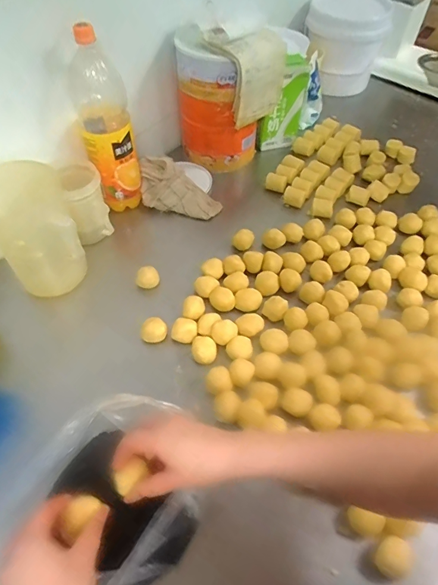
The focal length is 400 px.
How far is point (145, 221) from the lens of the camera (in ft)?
2.77

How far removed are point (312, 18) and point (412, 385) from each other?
0.95 meters

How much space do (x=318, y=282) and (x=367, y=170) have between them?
36.8cm

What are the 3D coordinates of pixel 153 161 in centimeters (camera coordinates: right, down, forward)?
(-13.5, -26.9, 82.4)

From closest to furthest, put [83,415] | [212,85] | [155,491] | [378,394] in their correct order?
1. [155,491]
2. [83,415]
3. [378,394]
4. [212,85]

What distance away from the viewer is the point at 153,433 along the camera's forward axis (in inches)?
17.13

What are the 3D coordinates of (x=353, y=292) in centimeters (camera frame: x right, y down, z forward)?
(24.0, -0.1, 71.5)

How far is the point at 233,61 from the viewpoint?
72.4 cm

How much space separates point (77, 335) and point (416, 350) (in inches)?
24.75

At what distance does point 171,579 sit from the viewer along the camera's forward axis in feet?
1.60

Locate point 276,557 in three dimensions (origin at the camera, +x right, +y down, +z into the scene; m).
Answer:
(0.072, 0.333, 0.506)

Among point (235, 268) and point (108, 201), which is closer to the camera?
point (235, 268)

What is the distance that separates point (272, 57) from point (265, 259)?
382mm

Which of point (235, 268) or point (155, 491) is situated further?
point (235, 268)

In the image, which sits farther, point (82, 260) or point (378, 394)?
point (82, 260)

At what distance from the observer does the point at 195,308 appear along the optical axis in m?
0.69

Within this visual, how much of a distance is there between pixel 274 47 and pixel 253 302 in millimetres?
480

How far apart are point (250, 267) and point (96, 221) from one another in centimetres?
30.1

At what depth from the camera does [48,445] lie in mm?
684

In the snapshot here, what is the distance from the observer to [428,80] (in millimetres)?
1252

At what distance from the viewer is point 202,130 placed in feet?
2.82

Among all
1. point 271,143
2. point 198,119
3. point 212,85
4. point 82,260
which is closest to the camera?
point 82,260

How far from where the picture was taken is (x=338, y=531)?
1.685ft
